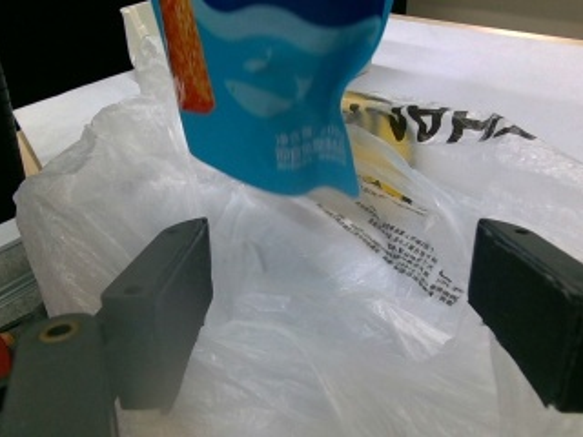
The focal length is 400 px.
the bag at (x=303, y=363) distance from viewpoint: 19 centimetres.
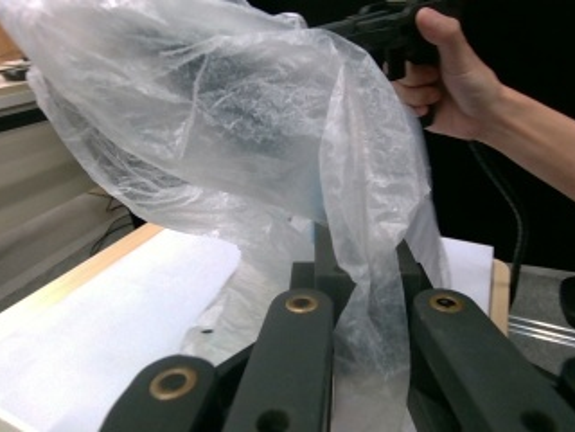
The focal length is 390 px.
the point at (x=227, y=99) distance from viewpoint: 11 centimetres.
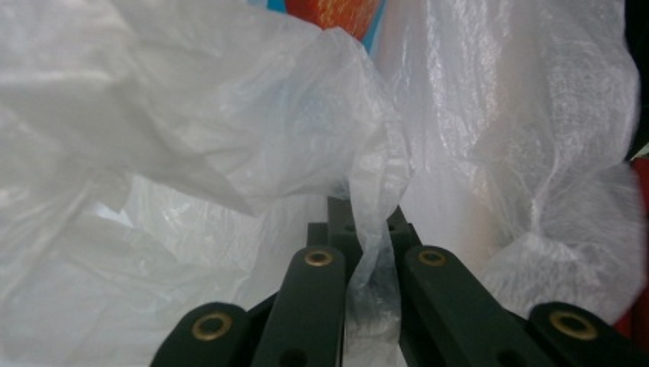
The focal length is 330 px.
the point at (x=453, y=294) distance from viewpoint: 6 centimetres.
